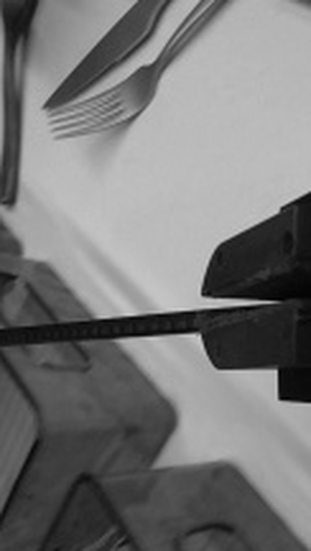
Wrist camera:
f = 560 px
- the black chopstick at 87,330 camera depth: 6 inches
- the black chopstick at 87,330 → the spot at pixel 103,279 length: 6 inches
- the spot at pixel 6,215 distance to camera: 16 inches
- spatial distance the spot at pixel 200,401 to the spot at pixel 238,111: 5 inches
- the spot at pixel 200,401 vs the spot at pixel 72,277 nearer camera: the spot at pixel 200,401
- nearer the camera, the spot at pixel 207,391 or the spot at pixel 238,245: the spot at pixel 238,245
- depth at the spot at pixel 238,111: 10 inches
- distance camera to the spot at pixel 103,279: 12 inches
